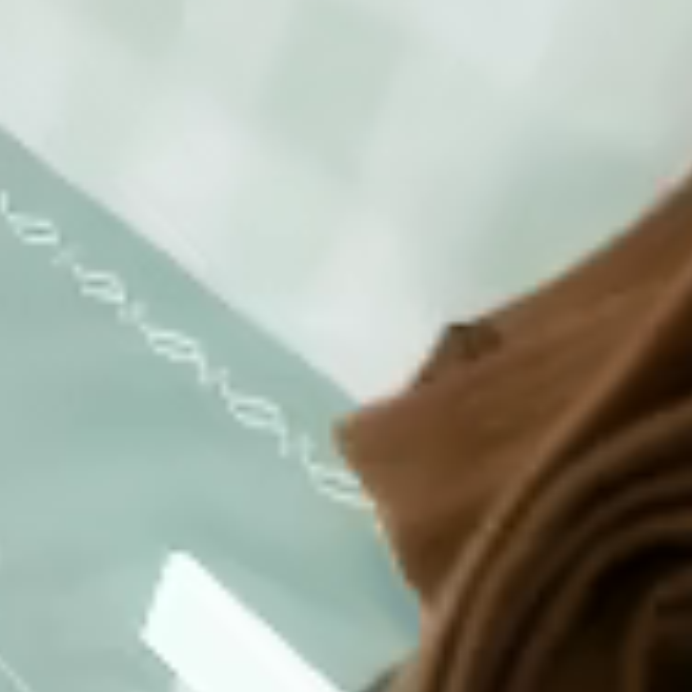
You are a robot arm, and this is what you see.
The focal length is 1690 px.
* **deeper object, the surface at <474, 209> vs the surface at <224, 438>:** The surface at <224, 438>
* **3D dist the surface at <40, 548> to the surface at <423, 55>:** 194 mm
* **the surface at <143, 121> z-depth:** 454 mm
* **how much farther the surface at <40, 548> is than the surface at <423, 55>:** 108 mm
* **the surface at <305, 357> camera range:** 405 mm
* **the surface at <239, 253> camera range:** 424 mm
